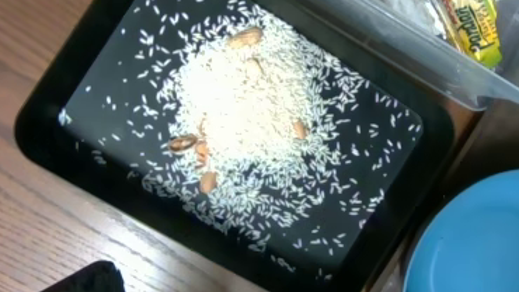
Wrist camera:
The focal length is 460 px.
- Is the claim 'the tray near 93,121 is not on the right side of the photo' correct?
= yes
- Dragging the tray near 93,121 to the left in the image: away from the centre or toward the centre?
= away from the centre
